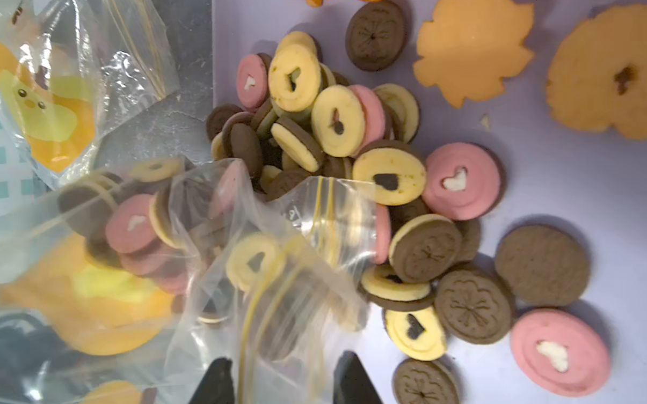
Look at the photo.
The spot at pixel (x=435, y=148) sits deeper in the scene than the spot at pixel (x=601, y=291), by 3 cm.
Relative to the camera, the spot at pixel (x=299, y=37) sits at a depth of 20 cm.
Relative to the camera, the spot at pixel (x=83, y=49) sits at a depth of 30 cm.
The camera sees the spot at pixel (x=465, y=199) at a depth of 16 cm.
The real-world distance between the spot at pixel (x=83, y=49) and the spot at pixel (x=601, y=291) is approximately 39 cm.
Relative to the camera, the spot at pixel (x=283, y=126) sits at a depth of 17 cm.
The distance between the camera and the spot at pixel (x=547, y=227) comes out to 15 cm.
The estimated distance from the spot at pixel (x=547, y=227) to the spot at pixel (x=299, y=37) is 15 cm.
